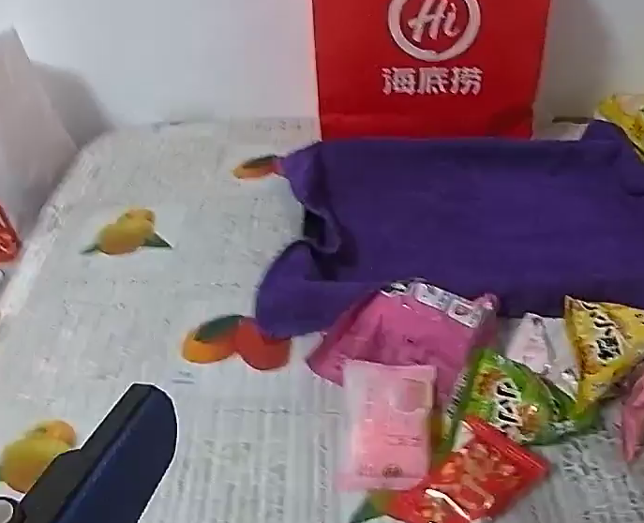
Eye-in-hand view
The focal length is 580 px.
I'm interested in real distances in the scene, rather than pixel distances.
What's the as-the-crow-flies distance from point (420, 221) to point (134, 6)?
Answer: I'd say 420 millimetres.
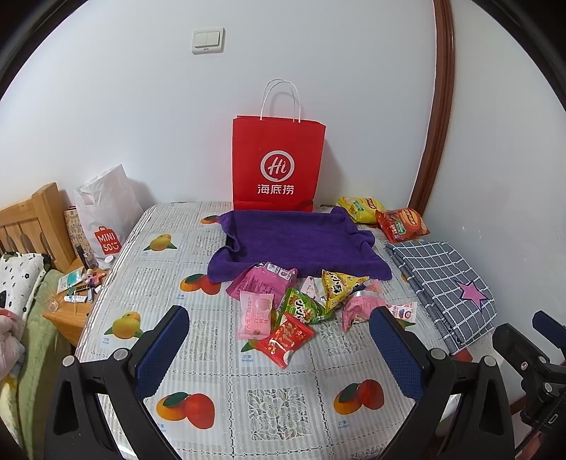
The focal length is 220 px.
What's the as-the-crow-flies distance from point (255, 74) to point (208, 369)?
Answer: I'd say 679 millimetres.
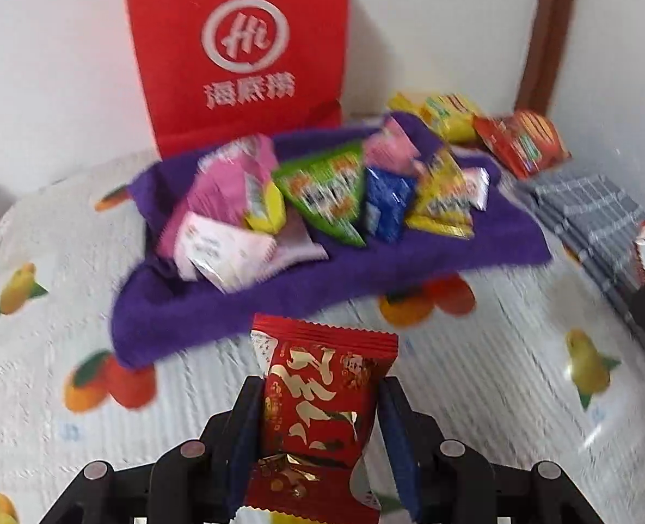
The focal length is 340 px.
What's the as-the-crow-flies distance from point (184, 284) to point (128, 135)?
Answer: I'd say 312 millimetres.
